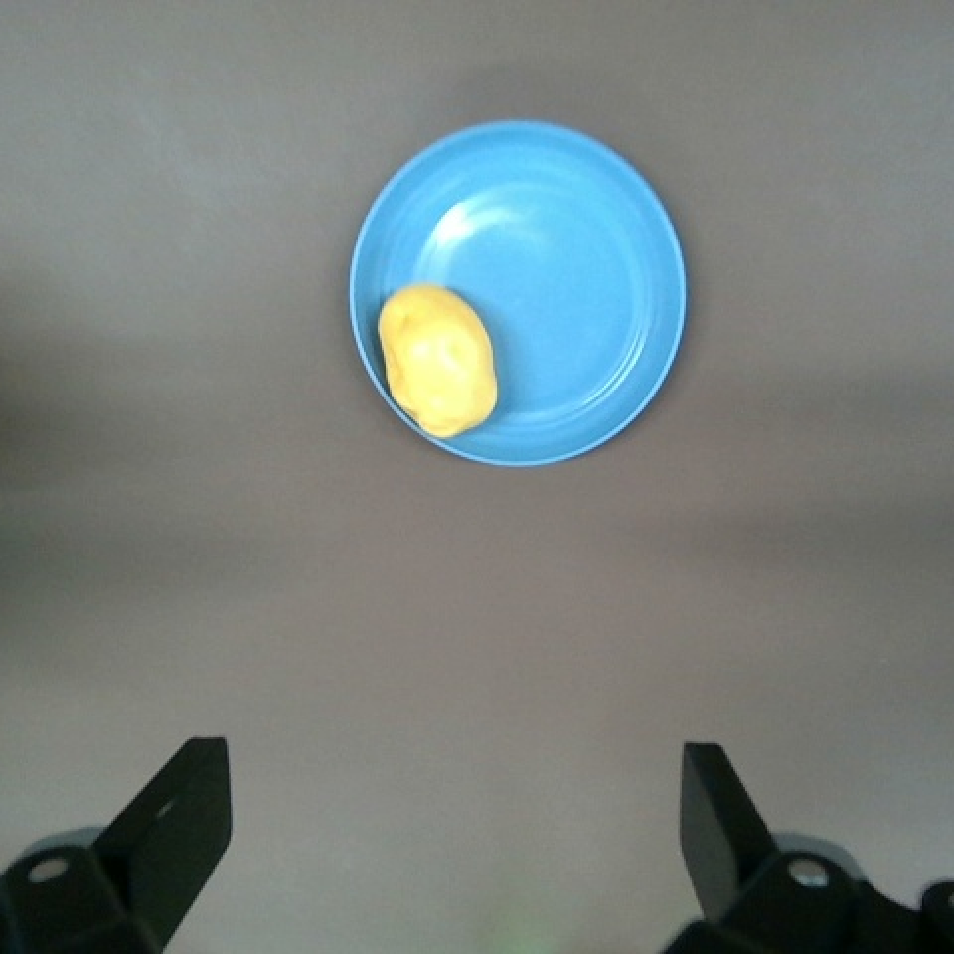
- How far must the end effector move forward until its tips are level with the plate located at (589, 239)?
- 315 mm along the approach axis.
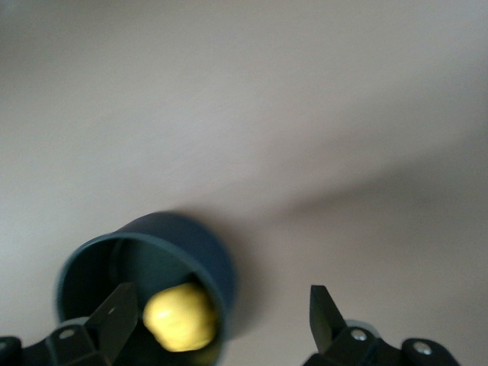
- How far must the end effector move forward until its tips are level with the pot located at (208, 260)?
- 113 mm along the approach axis.
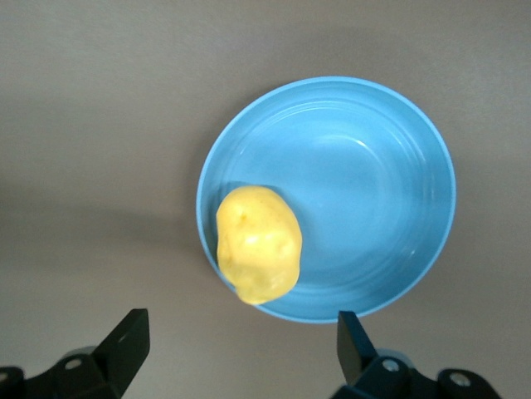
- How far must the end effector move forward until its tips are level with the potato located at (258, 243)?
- 64 mm along the approach axis.
